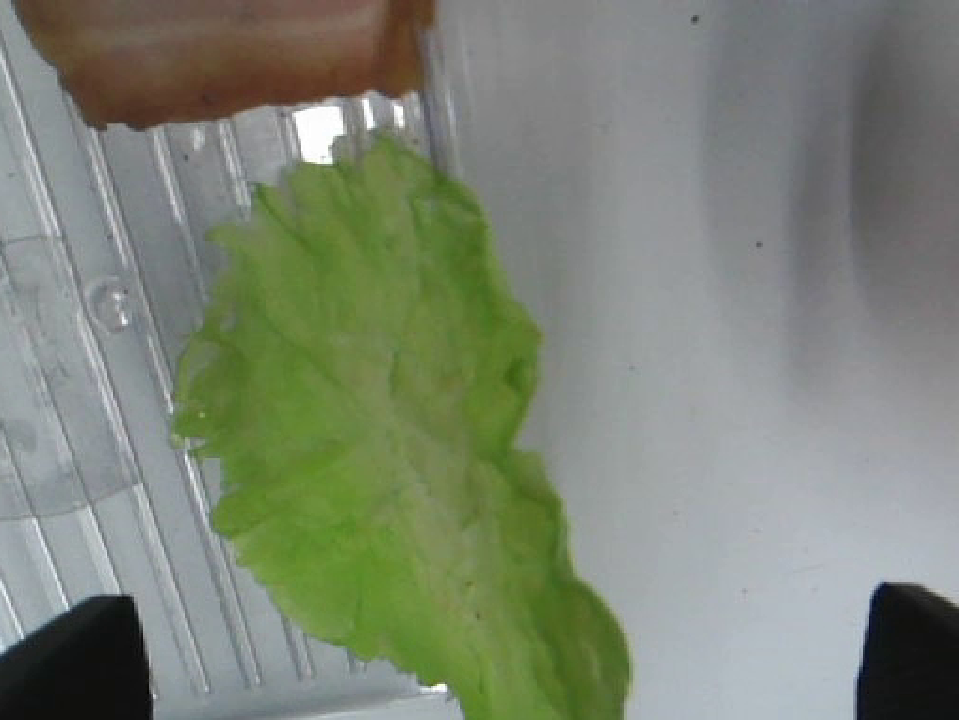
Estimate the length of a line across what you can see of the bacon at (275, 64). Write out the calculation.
Real span ≈ 5.6 cm
Endpoints: (53, 64), (421, 64)
Apparent span = 421 − 53 = 368 px
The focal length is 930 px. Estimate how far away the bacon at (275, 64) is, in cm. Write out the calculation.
Depth = focal length × real span / apparent span = 930 × 5.6 / 368 = 14.2 cm
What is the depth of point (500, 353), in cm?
10.0
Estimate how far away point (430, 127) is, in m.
0.156
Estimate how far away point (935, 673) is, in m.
0.103
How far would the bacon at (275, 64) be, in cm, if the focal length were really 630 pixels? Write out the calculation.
Depth = focal length × real span / apparent span = 630 × 5.6 / 368 = 9.6 cm
